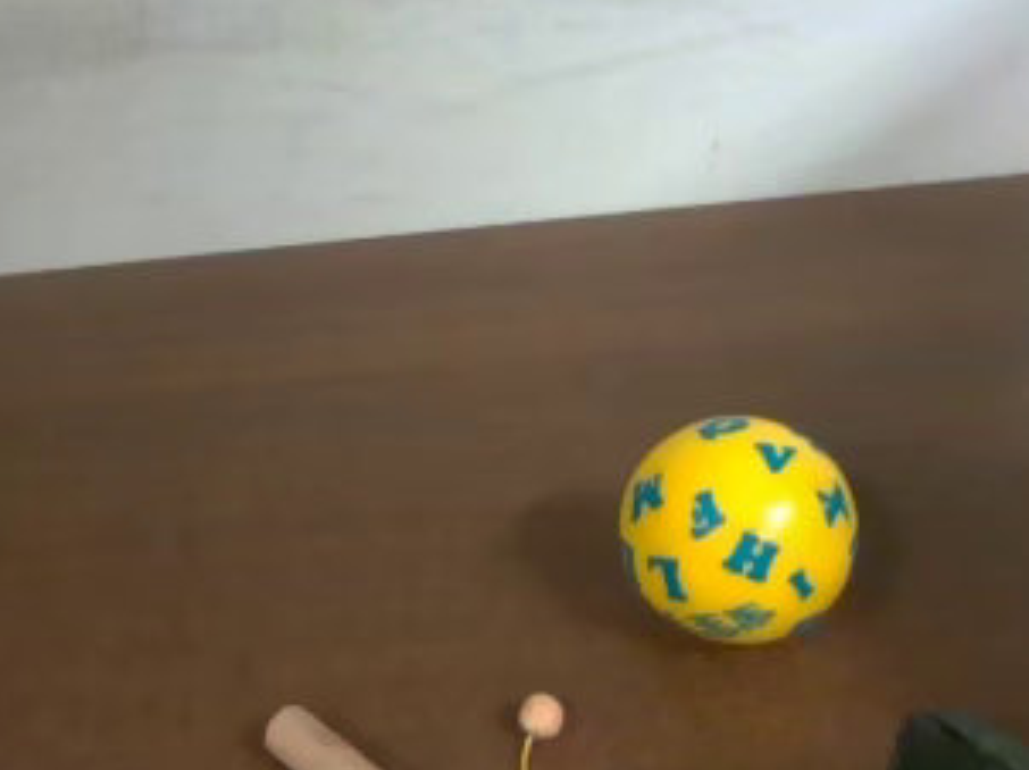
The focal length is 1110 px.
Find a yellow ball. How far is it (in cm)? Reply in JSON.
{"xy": [734, 516], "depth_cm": 31.4}
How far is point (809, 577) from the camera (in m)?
0.315
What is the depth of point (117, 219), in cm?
64.6
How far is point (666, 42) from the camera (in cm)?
59.1
